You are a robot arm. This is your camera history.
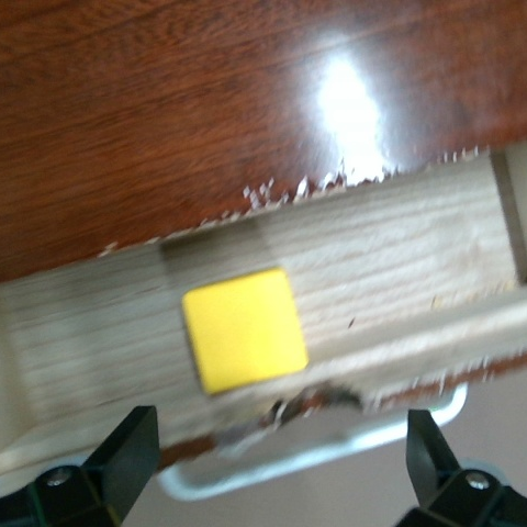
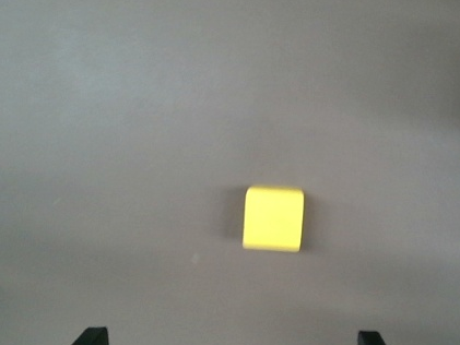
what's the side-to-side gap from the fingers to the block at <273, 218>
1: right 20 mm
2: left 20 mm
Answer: 1
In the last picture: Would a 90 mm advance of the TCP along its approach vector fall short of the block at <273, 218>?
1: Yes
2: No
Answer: 1
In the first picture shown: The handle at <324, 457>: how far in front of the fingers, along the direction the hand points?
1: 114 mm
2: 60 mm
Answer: 2
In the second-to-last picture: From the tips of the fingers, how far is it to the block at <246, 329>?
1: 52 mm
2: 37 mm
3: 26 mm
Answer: 1
